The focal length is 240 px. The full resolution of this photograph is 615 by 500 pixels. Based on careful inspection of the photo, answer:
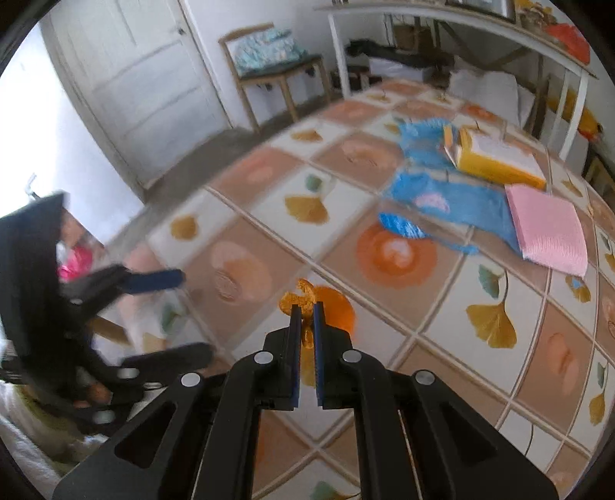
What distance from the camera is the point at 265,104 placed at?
1.310m

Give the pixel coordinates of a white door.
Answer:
[127,84]

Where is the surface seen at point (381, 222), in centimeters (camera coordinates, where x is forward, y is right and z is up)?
(20.4, 6.9, 2.8)

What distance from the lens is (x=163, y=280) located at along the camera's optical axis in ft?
0.581

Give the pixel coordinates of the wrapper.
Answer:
(302,300)

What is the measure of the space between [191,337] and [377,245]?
175mm

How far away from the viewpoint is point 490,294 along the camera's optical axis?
5.71 inches

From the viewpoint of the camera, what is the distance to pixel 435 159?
0.768ft

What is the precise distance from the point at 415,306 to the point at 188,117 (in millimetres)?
1737

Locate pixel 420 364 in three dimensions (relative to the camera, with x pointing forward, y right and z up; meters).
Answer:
(0.133, 0.078, -0.074)

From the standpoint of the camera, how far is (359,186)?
0.769 ft

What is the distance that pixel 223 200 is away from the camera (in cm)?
26.1

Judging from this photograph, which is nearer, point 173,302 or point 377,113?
point 173,302

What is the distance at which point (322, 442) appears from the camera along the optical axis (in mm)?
116

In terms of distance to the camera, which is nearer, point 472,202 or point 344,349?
point 344,349

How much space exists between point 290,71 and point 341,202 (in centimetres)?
112.6

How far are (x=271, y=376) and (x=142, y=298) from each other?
21.1cm

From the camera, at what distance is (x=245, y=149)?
1330mm

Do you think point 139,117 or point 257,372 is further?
point 139,117
